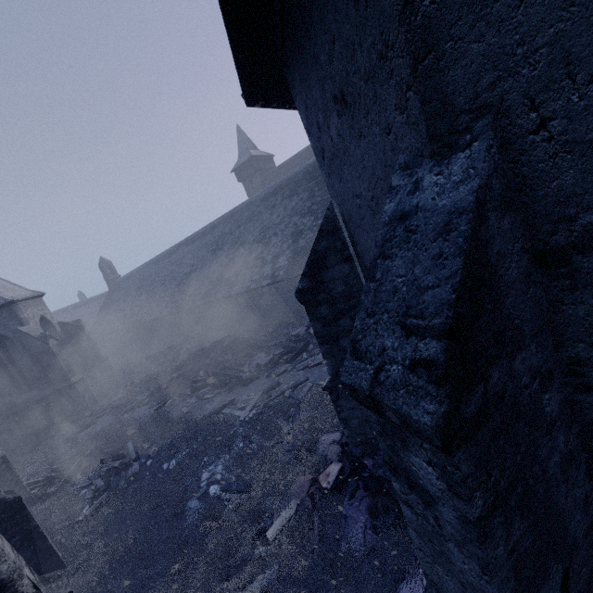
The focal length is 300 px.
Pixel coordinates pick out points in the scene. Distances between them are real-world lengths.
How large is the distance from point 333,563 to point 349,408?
227cm

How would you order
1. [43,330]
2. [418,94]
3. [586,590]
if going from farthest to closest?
[43,330] → [586,590] → [418,94]

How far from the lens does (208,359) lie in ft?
55.9

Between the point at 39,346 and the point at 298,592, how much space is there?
1837 cm

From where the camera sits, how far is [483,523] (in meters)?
1.40

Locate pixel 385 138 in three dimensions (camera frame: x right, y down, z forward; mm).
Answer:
(666, -1176, 2207)

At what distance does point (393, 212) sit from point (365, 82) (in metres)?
1.05

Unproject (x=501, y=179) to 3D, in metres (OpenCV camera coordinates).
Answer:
(1.03, -0.59, 1.49)

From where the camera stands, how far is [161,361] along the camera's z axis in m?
21.3

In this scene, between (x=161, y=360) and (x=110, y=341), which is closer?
(x=161, y=360)

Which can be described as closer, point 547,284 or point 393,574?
point 547,284

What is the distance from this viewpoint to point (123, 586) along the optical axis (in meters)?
5.70

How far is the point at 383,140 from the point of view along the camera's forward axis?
7.42 ft

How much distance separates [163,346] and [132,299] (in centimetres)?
1234

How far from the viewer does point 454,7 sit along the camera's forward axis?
1414 mm

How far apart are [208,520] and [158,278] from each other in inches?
1189

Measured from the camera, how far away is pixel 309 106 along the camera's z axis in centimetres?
389

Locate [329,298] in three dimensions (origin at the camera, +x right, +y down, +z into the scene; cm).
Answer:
(55, 4, 497)

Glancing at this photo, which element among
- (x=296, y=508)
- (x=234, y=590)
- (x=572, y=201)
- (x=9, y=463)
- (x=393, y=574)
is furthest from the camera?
(x=9, y=463)

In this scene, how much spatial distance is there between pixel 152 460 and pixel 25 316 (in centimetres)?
1277

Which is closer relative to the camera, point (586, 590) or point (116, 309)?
point (586, 590)

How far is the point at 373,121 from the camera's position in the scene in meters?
2.29

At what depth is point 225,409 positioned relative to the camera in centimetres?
1080
